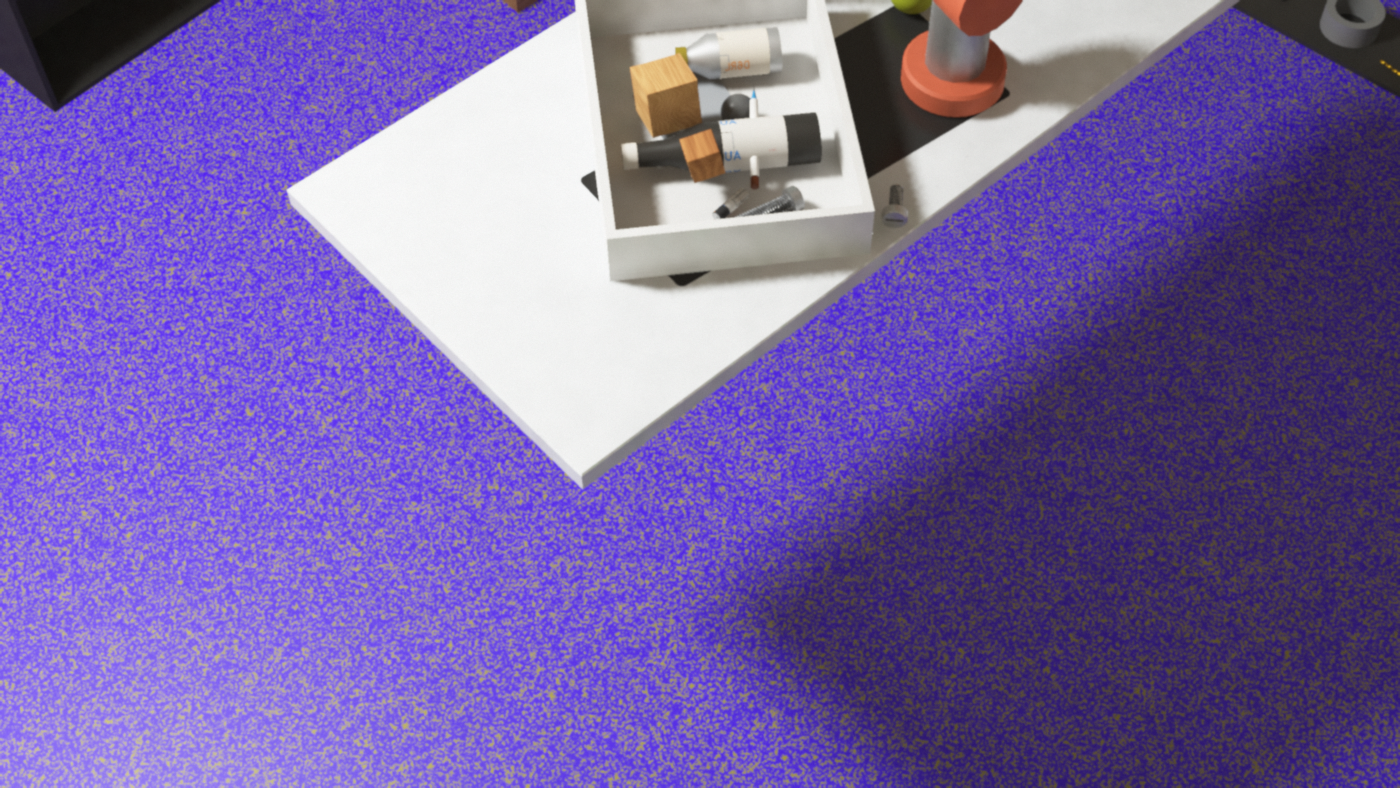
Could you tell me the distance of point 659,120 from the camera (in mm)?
2155

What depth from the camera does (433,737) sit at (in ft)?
8.87

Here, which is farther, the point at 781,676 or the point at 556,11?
the point at 556,11

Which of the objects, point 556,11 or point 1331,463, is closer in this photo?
point 1331,463

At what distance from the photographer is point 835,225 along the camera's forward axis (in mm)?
2076

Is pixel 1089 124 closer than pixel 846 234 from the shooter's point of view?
No

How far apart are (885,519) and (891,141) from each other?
850 millimetres

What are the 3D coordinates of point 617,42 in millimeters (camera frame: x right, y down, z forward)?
(-103, -440, 2321)

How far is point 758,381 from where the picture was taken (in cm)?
306.4

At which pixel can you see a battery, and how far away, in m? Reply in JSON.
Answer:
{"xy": [730, 204], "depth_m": 2.148}

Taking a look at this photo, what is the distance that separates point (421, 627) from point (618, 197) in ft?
3.02

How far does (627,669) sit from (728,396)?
51.9cm

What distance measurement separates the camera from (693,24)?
2330 millimetres

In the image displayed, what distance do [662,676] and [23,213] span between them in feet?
4.80

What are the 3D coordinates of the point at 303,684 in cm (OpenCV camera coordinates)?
(-58.9, 43.2, 275.5)

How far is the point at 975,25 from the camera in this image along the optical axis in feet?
6.98

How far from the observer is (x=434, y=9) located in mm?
3576

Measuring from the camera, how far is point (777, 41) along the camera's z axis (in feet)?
7.35
